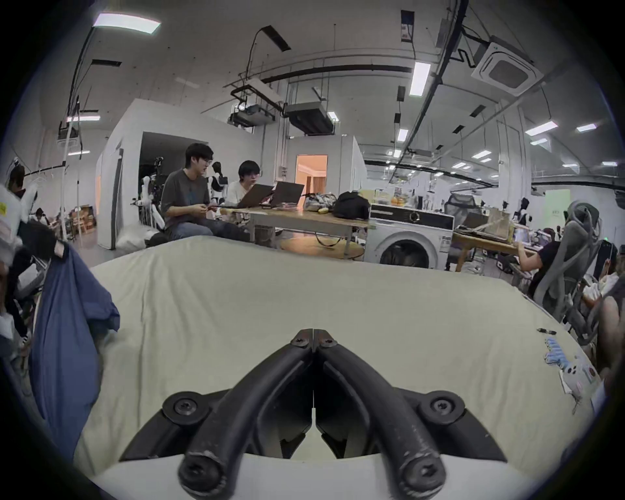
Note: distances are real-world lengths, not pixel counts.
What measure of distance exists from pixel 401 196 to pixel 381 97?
21.460ft

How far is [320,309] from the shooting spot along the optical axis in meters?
0.459

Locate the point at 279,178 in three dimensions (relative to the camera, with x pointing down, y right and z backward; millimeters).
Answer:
(-2436, -1126, -5961)

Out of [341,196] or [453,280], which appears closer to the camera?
[453,280]

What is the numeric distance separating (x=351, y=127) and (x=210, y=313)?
844.2cm

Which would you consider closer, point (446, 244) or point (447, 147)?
point (446, 244)

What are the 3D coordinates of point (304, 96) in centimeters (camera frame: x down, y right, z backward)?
(-556.7, -29.9, -521.5)

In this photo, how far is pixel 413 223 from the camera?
105.4 cm

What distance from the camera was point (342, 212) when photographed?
3.706 feet

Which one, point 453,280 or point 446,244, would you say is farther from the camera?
point 446,244

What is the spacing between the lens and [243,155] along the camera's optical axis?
5.106 m

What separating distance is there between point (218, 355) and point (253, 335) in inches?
3.44

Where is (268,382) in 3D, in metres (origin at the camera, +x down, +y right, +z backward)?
(0.054, -0.018, -0.062)

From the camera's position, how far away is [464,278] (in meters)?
0.706

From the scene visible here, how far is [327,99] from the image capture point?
17.650 feet

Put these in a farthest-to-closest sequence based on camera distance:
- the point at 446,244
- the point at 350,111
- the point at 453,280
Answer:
the point at 350,111 > the point at 446,244 > the point at 453,280

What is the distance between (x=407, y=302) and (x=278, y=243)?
1371mm

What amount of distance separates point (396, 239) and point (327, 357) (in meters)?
1.178

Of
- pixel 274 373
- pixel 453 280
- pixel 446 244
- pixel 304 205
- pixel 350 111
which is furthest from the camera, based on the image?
pixel 350 111

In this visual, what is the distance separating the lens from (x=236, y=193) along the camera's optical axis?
166.1 cm

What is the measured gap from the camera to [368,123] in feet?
21.095

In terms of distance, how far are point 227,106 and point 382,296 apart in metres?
6.979

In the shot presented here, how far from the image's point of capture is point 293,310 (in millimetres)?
444
